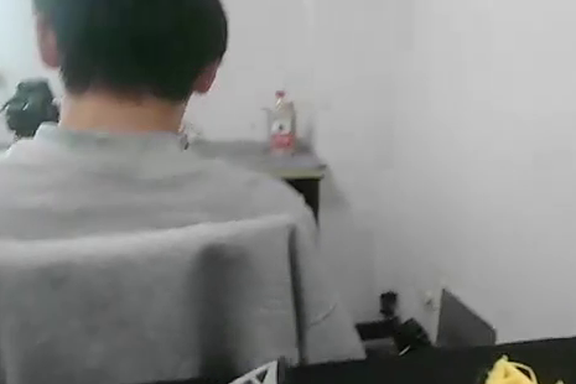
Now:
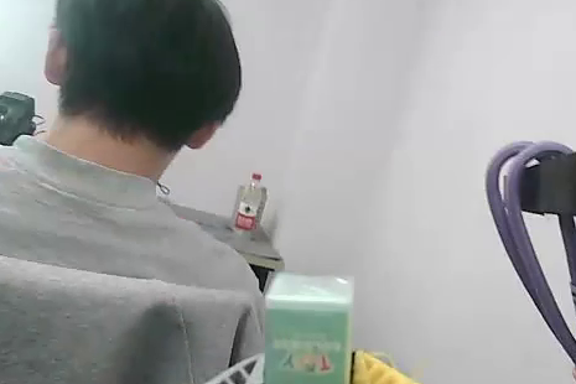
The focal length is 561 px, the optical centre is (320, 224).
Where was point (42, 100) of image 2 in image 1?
[54, 82]
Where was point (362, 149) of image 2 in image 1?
[376, 32]
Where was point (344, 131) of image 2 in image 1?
[354, 19]
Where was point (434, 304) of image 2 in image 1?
[483, 169]
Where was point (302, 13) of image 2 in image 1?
out of view
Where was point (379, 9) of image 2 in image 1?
out of view
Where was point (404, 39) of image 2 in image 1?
out of view
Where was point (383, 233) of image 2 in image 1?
[418, 113]
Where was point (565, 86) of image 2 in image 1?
out of view
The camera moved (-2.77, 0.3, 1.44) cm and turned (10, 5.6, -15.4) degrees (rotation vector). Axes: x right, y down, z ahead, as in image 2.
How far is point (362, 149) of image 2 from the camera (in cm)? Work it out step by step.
Match in image 1: (376, 32)
Lens distortion: small
Corrected for the turn = (376, 32) rotated by (-10, -5.6, 15.4) degrees = (354, 150)
Parallax in x = 354 - 362 = -8 px, too small to triangulate
Estimated depth ≈ 189.1 cm
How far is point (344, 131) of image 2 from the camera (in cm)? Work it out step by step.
Match in image 1: (354, 19)
Lens distortion: small
Corrected for the turn = (354, 19) rotated by (-10, -5.6, 15.4) degrees = (337, 132)
Parallax in x = 337 - 344 = -7 px, too small to triangulate
Estimated depth ≈ 190.2 cm
